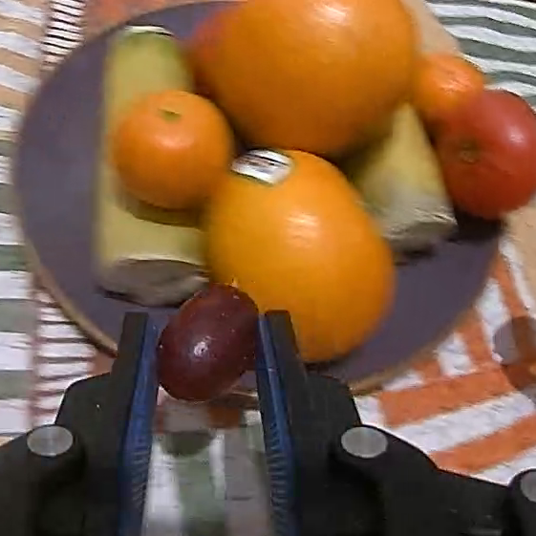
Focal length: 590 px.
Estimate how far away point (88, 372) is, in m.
0.173
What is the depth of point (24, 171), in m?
0.207
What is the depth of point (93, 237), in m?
0.197
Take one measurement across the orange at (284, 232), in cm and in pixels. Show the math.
Actual span ~ 6.1 cm
Edges: (223, 178), (382, 317)
Apparent span = sqrt((382 - 223)**2 + (317 - 178)**2) = 211 px
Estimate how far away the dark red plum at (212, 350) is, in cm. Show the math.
Actual span ~ 1.9 cm
Edges: (176, 314), (241, 379)
Apparent span = sqrt((241 - 176)**2 + (379 - 314)**2) = 92 px
Depth = focal length * actual span / apparent span = 590 * 1.9 / 92 = 12.2 cm
